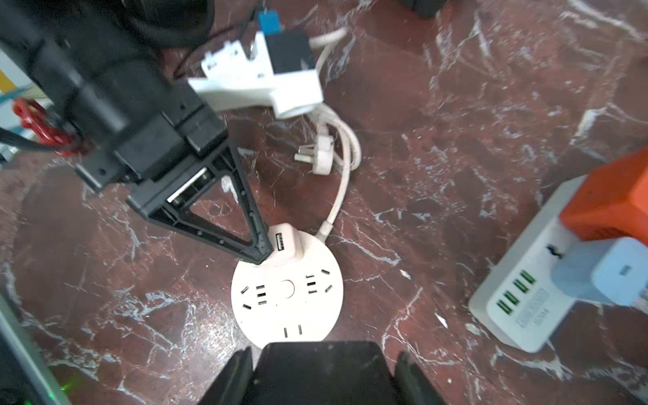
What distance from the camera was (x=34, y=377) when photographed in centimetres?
25.9

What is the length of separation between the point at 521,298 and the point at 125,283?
374mm

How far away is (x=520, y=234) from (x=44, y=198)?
0.512 meters

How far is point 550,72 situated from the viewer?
30.6cm

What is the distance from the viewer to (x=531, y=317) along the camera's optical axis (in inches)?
8.78

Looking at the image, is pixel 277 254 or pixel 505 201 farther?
pixel 505 201

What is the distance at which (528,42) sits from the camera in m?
0.316

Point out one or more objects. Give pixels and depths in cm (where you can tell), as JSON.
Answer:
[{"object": "white power strip", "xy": [526, 290], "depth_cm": 22.8}, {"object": "pink plug", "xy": [284, 244], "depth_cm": 20.5}, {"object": "cord", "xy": [341, 188]}, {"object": "round socket", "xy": [288, 298], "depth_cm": 23.9}]

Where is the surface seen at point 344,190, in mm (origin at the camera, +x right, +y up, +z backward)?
(20, 11, -267)

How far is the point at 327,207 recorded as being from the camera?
11.21 inches

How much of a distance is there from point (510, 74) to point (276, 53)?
0.896 ft

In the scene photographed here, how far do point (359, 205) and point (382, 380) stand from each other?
205 millimetres

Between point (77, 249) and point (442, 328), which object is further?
point (77, 249)

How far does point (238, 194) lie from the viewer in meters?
0.176

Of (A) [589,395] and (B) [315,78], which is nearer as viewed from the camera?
(B) [315,78]

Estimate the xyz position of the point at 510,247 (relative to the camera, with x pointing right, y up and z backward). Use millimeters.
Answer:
(179, -41, -266)

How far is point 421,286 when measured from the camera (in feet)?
0.860

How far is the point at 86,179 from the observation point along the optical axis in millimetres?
122
